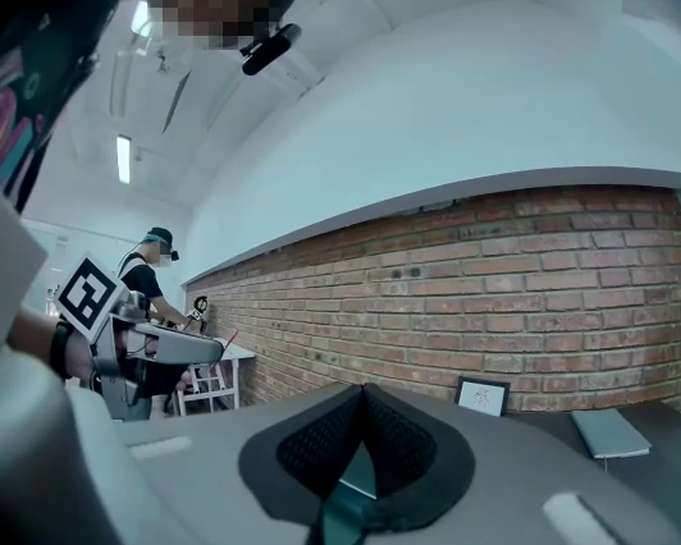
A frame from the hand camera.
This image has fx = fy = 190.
Which object, point column 332, row 228 or point column 487, row 270, has more distance to the camera? Use a full sentence.
Answer:
Between point column 332, row 228 and point column 487, row 270, the greater distance from the camera belongs to point column 332, row 228.
Which object, point column 195, row 246 or point column 270, row 308, has more distance to the camera? Use a full sentence.
Answer:
Between point column 195, row 246 and point column 270, row 308, the greater distance from the camera belongs to point column 195, row 246.
Which object, point column 391, row 308 or point column 334, row 175, has more distance to the camera? Use a full sentence.
Answer:
Between point column 391, row 308 and point column 334, row 175, the greater distance from the camera belongs to point column 334, row 175.
Need depth of point column 365, row 216 from the camera. Use a full sentence.
Answer:
The camera sees point column 365, row 216 at a depth of 741 millimetres.
what is distance between point column 391, row 308 and point column 487, row 270
Use a full sentence.
Answer:
The distance separating point column 391, row 308 and point column 487, row 270 is roughly 345 millimetres.
Give me the direct distance from point column 332, row 228 to point column 365, row 216. Use a full sentence.
Answer:
From point column 332, row 228 to point column 365, row 216 it is 186 millimetres.
Point column 334, row 175 to point column 270, row 308, how far? Use a full sentence.
Answer:
Measured in 3D, the distance from point column 334, row 175 to point column 270, row 308 is 832 millimetres.
